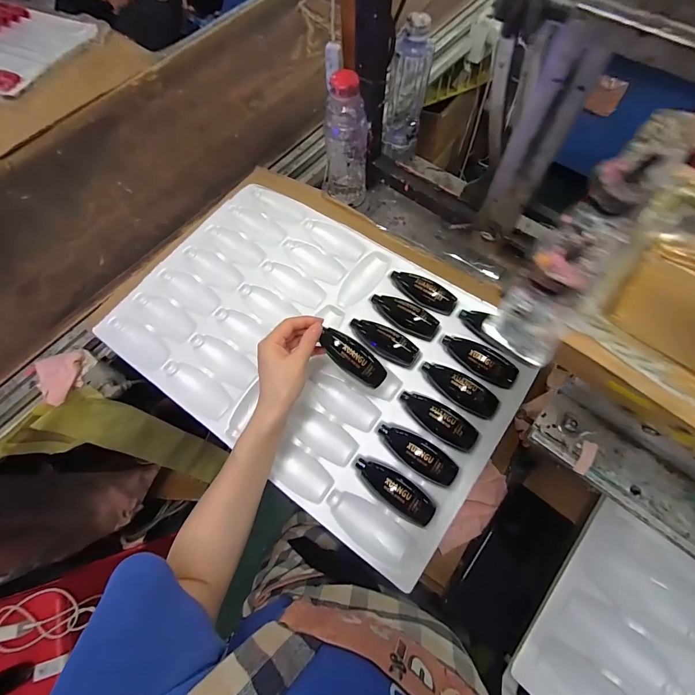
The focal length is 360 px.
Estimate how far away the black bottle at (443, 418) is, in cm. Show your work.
Edge pixels: (401, 394), (474, 443)
Actual span ≈ 10.9 cm
Span in the image = √((474 - 401)² + (443 - 394)²) = 88 px
Distance = focal length × actual span / span in the image = 360 × 10.9 / 88 = 44.6 cm
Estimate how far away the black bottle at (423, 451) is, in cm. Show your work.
Edge pixels: (380, 425), (454, 480)
Actual span ≈ 11.0 cm
Span in the image = √((454 - 380)² + (480 - 425)²) = 92 px
Distance = focal length × actual span / span in the image = 360 × 11.0 / 92 = 43.0 cm
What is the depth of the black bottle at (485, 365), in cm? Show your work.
Edge pixels: (443, 337), (515, 381)
Actual span ≈ 10.9 cm
Span in the image = √((515 - 443)² + (381 - 337)²) = 84 px
Distance = focal length × actual span / span in the image = 360 × 10.9 / 84 = 46.7 cm
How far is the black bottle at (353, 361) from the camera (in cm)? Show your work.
Edge pixels: (320, 335), (384, 380)
Actual span ≈ 9.5 cm
Span in the image = √((384 - 320)² + (380 - 335)²) = 78 px
Distance = focal length × actual span / span in the image = 360 × 9.5 / 78 = 43.8 cm
